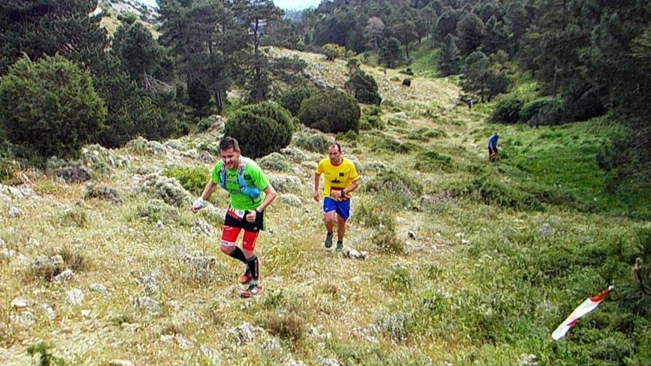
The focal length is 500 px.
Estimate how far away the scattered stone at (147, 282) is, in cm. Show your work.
Edge pixels: (136, 281), (159, 281)
True span ≈ 28.0 cm
Span in the image = 159 - 136 = 23 px
Depth = focal length × true span / span in the image = 500 × 28.0 / 23 = 608.7 cm
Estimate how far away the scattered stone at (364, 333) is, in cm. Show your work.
Edge pixels: (351, 329), (378, 338)
True span ≈ 30.1 cm
Span in the image = √((378 - 351)² + (338 - 329)²) = 28 px
Depth = focal length × true span / span in the image = 500 × 30.1 / 28 = 537.5 cm
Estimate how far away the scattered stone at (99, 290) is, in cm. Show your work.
Edge pixels: (88, 286), (108, 292)
True span ≈ 23.9 cm
Span in the image = √((108 - 88)² + (292 - 286)²) = 21 px
Depth = focal length × true span / span in the image = 500 × 23.9 / 21 = 569.0 cm
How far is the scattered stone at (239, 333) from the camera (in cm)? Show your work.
Edge pixels: (228, 337), (252, 326)
True span ≈ 25.7 cm
Span in the image = √((252 - 228)² + (337 - 326)²) = 26 px
Depth = focal length × true span / span in the image = 500 × 25.7 / 26 = 494.2 cm
